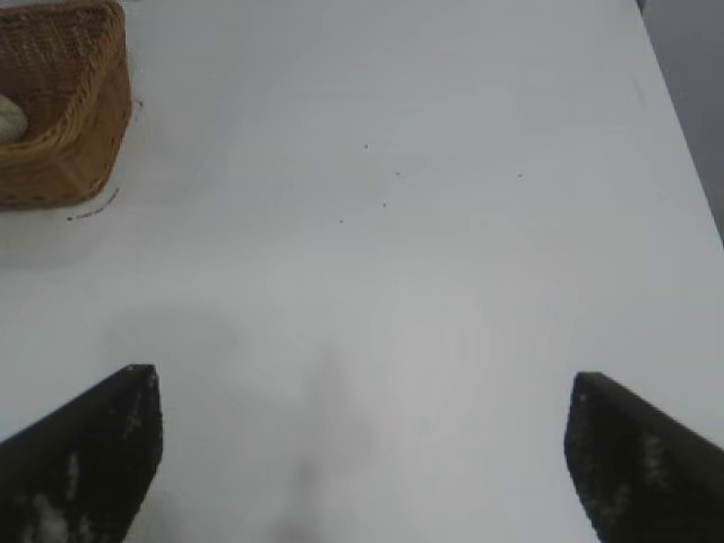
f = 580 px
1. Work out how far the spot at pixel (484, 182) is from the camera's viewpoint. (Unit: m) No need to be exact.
0.48 m
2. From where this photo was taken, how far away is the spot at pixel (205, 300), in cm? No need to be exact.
42 cm
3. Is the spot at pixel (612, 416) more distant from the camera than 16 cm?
Nope
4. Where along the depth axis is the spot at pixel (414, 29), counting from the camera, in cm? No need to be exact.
61 cm
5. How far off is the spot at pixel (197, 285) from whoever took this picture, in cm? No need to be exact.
43 cm
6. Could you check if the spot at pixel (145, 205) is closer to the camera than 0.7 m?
Yep
